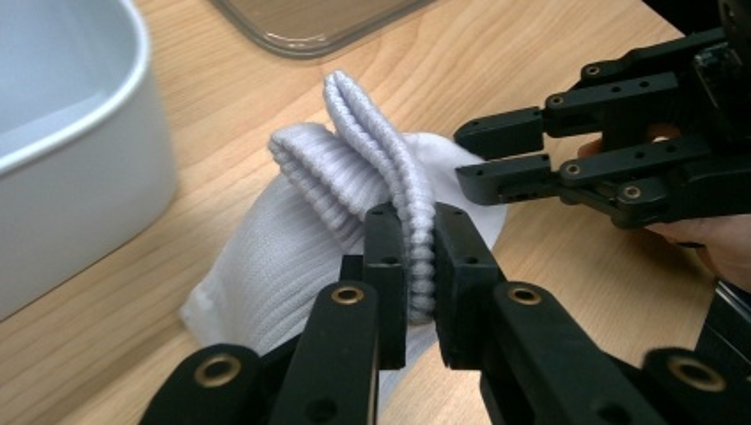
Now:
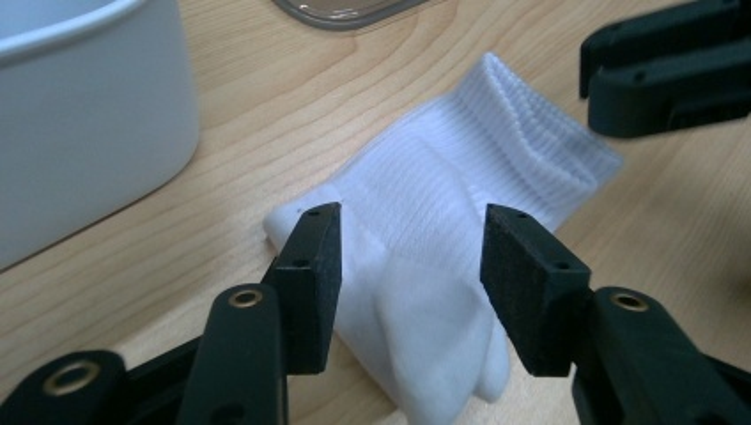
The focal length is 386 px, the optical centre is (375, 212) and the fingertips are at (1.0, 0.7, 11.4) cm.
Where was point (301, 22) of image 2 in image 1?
[269, 52]
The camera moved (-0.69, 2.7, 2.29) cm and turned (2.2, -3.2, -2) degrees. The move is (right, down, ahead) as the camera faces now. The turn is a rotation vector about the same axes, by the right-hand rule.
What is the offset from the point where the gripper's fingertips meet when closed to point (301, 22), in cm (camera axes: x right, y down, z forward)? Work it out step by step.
Match in image 1: (269, 52)
Lens distortion: small
Without the rotation = (269, 52) rotated by (-2.2, 3.2, 2) degrees = (298, 68)
Shift in y = 68 - 22 = 46 px
Pixels from centre = 68 - 212 = -144 px
Depth = (focal length · move down - pixels from centre · move ahead) / shift = (386 · 2.7 - (-144) · 2.29) / 46 = (1042.2 - (-329.76)) / 46 = 1371.96 / 46 = 29.8 cm
Right of the camera ≈ -5.7 cm
Down from the camera ≈ -14.9 cm
Offset = (right, down, depth) - fingertips = (-5.7, -14.9, 29.8) - (1.0, 0.7, 11.4) = (-6.7, -15.6, 18.4) cm
Would closing now pinch that exact spot? no
